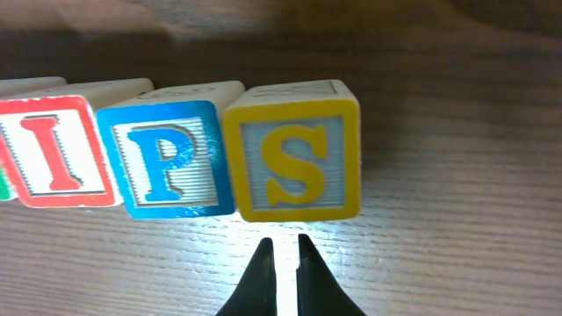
**Work out how much farther the point at 147,268 lies from the camera than the point at 427,123 does. A rough figure will do.**
approximately 0.03 m

**Work out how much farther the point at 58,209 lies from the camera than the point at 533,205 does. A rough figure will do.**
approximately 0.02 m

**If I'm looking through this camera, how far away is the point at 159,78? A rough figure will do.**
approximately 0.09 m

**Estimate the camera's range to the point at 351,238. A rough figure will do.**
approximately 0.11 m

**what depth is the point at 516,180 at
A rough figure will do.**
approximately 0.09 m

